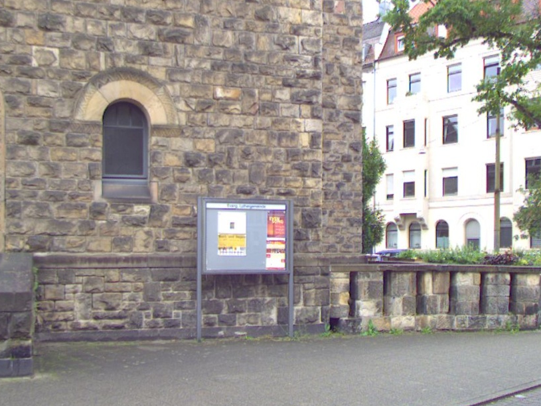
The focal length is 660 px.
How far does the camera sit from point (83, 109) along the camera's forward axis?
30.3 ft

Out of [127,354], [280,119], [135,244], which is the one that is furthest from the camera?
[280,119]

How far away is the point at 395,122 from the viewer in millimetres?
50764

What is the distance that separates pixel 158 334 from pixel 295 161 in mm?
3277

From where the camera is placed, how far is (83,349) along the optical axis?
26.9 ft

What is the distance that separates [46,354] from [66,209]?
81.0 inches

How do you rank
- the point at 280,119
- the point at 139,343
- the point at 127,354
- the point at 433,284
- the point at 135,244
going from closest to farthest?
the point at 127,354
the point at 139,343
the point at 135,244
the point at 280,119
the point at 433,284

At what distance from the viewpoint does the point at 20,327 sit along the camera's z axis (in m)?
6.61

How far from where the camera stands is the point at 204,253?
9306 mm

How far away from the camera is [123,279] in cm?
919

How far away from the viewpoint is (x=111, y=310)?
29.8ft

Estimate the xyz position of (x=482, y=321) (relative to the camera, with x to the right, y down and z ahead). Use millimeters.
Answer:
(3542, 1927, 11115)

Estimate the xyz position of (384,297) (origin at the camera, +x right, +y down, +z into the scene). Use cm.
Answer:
(186, 148, 1074)

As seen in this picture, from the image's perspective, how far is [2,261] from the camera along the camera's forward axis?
6.96 m

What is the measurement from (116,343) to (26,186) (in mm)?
2401

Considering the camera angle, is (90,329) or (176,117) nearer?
(90,329)

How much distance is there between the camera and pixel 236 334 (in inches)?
380

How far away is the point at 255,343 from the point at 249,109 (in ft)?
11.1

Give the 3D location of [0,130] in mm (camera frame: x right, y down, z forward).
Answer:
(-3662, -943, 8865)

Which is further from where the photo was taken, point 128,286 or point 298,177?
point 298,177

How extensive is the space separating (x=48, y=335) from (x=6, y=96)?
3.17 meters

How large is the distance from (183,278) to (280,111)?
2.88 metres

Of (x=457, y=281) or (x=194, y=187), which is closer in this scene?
(x=194, y=187)
